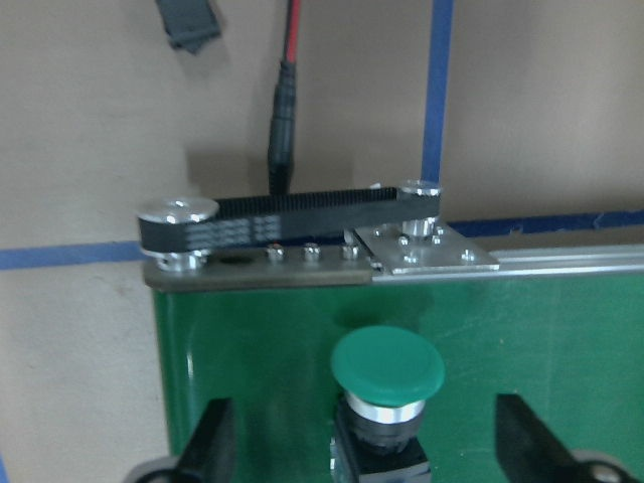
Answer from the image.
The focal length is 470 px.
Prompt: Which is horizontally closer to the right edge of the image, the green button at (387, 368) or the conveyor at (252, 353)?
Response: The green button

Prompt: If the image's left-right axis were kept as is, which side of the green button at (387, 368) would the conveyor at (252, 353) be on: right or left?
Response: Left

